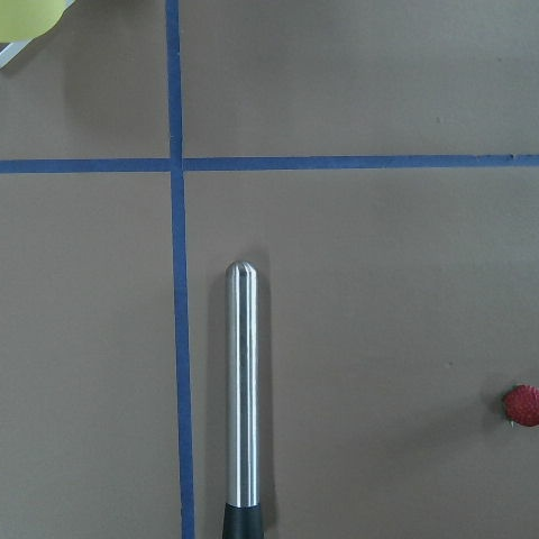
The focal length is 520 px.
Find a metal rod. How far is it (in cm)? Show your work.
Location: (243, 444)
Edges: (243, 262), (243, 506)
Apparent size = 506 - 262 = 244 px
Real size ≈ 17.3 cm
Distance = focal length · real size / apparent size = 520 · 17.3 / 244 = 36.9 cm
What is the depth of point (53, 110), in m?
0.38
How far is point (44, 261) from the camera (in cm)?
37.9
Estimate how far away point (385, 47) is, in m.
0.40
